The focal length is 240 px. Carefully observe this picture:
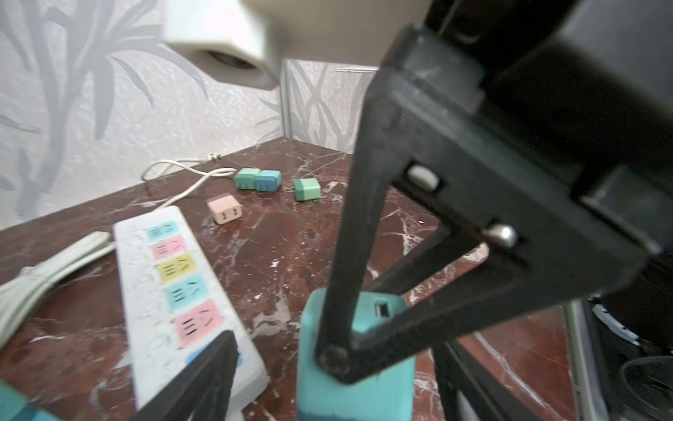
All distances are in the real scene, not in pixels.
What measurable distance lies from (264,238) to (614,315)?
0.407 m

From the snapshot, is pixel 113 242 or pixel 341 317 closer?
pixel 341 317

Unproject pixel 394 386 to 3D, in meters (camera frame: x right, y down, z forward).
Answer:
(0.020, 0.056, 0.081)

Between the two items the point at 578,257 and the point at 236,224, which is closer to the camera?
the point at 578,257

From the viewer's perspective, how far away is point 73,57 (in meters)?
0.404

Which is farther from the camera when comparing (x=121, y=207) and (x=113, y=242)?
(x=121, y=207)

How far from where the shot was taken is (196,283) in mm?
247

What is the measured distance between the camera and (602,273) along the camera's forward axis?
0.159 ft

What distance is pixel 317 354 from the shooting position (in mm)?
75

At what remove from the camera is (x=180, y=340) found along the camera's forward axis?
0.652ft

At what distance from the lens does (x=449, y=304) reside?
6.3 centimetres

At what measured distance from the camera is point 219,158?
24.36 inches

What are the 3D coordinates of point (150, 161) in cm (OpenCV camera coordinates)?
(-41.8, -10.2, 53.3)

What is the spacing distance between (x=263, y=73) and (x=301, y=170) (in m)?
0.483

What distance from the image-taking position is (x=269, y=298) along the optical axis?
26.8 centimetres

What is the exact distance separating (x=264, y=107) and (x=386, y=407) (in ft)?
2.601

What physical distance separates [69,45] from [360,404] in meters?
0.642

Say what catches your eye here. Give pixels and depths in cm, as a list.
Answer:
- plug (355,386): 8.1 cm
